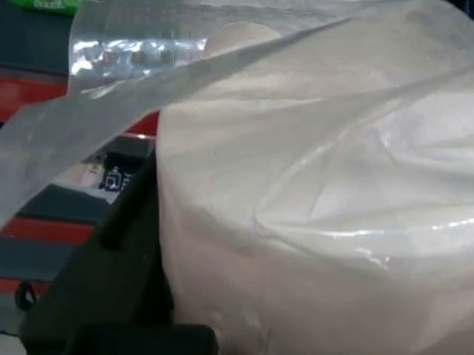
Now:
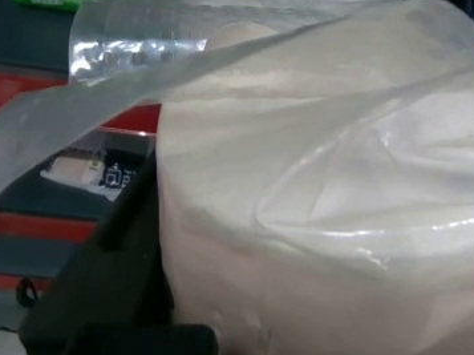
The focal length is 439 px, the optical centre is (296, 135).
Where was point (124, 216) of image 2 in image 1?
on the gripper
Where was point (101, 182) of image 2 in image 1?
[101, 185]
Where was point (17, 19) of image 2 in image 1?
[20, 23]
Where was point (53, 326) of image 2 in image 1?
on the gripper
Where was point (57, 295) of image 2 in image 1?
on the gripper
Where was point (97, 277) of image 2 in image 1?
on the gripper
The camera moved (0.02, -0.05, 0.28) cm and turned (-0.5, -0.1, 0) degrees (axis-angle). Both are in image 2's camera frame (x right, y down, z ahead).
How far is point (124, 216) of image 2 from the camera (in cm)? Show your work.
Same point in image 1: it moves with the camera, so can't triangulate
Depth ≈ 9.3 cm
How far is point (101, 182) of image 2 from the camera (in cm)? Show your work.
Same point in image 1: (101, 185)
Lens distortion: small
With the camera's turn undone = (101, 185) rotated by (0.5, 0.1, 0) degrees = (102, 181)
Parallax in x = 102 - 101 = 1 px, too small to triangulate
Depth ≈ 67.5 cm
